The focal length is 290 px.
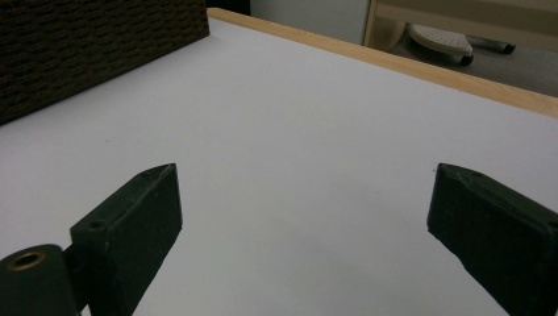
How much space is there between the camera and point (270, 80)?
15.96 inches

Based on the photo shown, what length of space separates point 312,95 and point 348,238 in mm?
210

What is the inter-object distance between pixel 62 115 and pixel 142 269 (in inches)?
15.17

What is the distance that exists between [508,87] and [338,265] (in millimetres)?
380

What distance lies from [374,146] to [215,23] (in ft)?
1.458

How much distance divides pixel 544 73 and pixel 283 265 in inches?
75.27

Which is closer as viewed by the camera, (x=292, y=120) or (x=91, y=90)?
(x=292, y=120)

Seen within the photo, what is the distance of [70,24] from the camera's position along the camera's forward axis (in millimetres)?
356

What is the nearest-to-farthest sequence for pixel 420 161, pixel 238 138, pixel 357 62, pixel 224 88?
pixel 420 161
pixel 238 138
pixel 224 88
pixel 357 62

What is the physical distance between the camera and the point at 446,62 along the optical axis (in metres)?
1.559

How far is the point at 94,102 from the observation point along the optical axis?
381mm

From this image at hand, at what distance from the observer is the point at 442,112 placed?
343 millimetres

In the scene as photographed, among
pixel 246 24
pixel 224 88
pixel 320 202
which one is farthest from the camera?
pixel 246 24

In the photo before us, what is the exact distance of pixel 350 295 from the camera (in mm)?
196

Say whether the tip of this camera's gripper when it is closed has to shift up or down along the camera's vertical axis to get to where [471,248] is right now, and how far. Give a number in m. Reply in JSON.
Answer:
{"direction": "down", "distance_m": 0.019}

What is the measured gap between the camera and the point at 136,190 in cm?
7.5

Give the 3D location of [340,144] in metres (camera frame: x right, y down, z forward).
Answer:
(0.066, -0.014, 0.307)

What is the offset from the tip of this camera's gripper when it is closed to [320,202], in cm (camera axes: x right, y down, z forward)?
(2.8, 3.3, 14.1)

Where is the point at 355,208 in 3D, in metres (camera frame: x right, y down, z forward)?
(0.067, 0.044, 0.248)

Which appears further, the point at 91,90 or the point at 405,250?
the point at 91,90

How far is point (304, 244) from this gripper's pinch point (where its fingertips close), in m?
0.129

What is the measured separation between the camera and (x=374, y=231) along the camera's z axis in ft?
0.759

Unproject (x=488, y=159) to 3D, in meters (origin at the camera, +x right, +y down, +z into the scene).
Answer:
(0.211, 0.002, 0.285)

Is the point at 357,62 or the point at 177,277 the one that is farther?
the point at 357,62

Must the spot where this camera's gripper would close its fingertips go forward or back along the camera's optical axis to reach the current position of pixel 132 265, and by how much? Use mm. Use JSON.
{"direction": "back", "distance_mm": 44}

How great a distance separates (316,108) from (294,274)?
20.9cm

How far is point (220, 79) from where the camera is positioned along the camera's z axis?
0.411 m
